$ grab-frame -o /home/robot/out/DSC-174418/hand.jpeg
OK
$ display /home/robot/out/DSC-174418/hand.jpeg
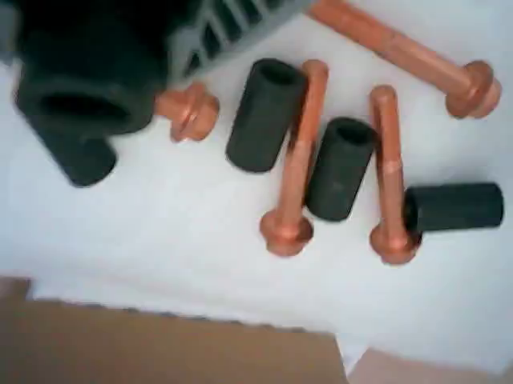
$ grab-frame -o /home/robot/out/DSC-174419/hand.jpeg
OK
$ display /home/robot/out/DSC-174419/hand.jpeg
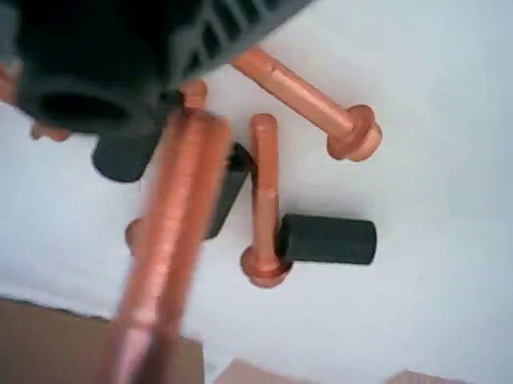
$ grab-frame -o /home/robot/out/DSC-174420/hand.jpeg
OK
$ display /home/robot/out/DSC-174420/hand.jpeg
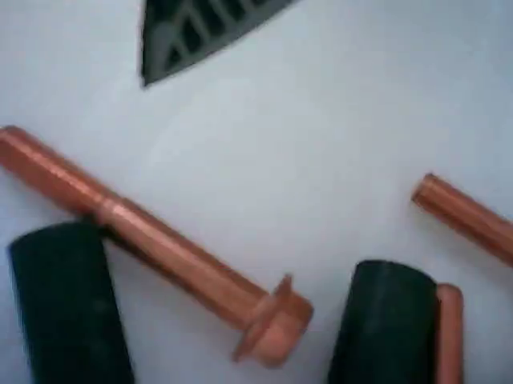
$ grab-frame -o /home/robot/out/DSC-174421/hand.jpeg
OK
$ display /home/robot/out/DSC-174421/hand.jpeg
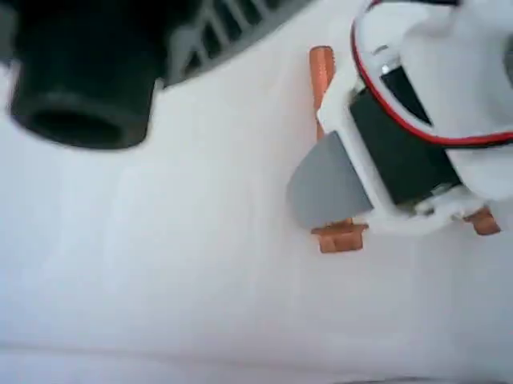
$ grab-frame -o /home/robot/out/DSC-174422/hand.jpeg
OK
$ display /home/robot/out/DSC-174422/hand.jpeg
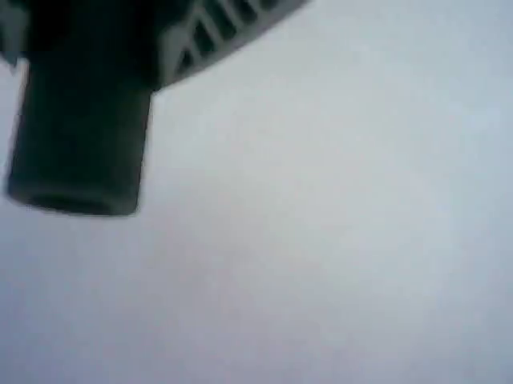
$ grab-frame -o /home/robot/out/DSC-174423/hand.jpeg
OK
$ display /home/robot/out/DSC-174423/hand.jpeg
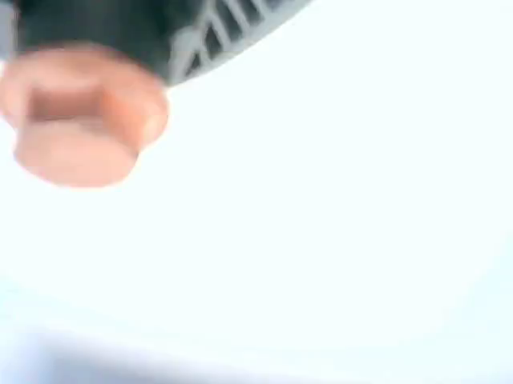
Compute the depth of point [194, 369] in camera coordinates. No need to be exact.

18 centimeters

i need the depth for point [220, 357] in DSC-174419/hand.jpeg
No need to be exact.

18 centimeters

